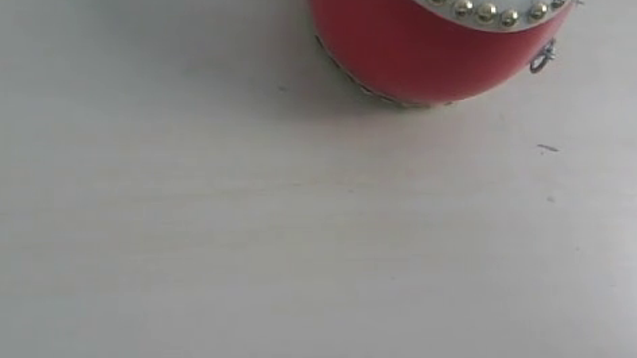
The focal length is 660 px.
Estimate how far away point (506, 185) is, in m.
0.387
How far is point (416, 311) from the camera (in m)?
0.355
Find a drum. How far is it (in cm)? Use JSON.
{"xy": [429, 27], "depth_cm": 29.6}
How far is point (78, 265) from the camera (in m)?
0.313
